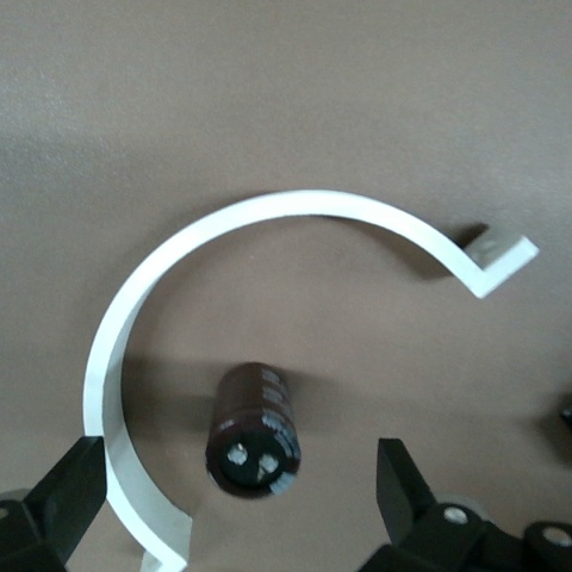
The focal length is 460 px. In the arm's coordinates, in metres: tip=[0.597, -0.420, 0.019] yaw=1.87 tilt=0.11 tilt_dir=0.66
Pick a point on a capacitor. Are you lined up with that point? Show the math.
Capacitor: pixel (252, 449)
Going straight down, the gripper lands at: (241, 465)
Offset right in the image ~ 0.004 m
Offset up in the image ~ 0.017 m
Image right, in the arm's axes = (cos(yaw), sin(yaw)) = (cos(1.87), sin(1.87)) = (-0.295, 0.956)
Image up, in the arm's axes = (-sin(yaw), cos(yaw)) = (-0.956, -0.295)
Move = offset right * image right + offset up * image up = 0.004 * (-0.295, 0.956) + 0.017 * (-0.956, -0.295) = (-0.017, -0.001) m
New position = tip + move = (0.597, -0.420) + (-0.017, -0.001) = (0.580, -0.421) m
Length of the move = sqrt((-0.017)**2 + (-0.001)**2) = 0.017 m
Lined up (within 0.02 m)? 0.017 < 0.02, so yes
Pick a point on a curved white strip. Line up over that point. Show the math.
Curved white strip: pixel (496, 255)
Going straight down, the gripper lands at: (241, 465)
Offset right in the image ~ 0.088 m
Offset up in the image ~ 0.073 m
Image right, in the arm's axes = (cos(yaw), sin(yaw)) = (cos(1.87), sin(1.87)) = (-0.295, 0.956)
Image up, in the arm's axes = (-sin(yaw), cos(yaw)) = (-0.956, -0.295)
Move = offset right * image right + offset up * image up = 0.088 * (-0.295, 0.956) + 0.073 * (-0.956, -0.295) = (-0.096, 0.063) m
New position = tip + move = (0.597, -0.420) + (-0.096, 0.063) = (0.501, -0.357) m
Length of the move = sqrt((-0.096)**2 + 0.063**2) = 0.115 m
Lined up already (within 0.02 m)? 0.115 >= 0.02, so no
